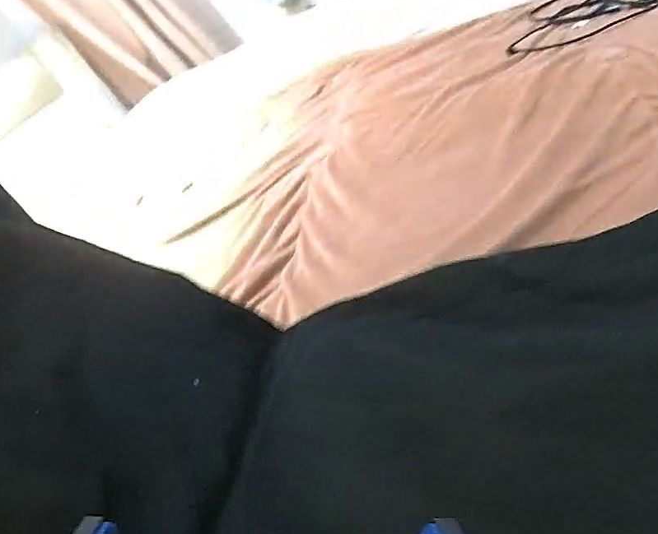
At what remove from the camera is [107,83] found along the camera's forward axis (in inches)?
67.67

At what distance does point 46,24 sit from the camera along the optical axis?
159.4 cm

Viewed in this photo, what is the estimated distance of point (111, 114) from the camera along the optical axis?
175.2cm

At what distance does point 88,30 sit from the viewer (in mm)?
1585

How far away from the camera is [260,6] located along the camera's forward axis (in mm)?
1591

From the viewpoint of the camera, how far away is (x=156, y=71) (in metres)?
1.67
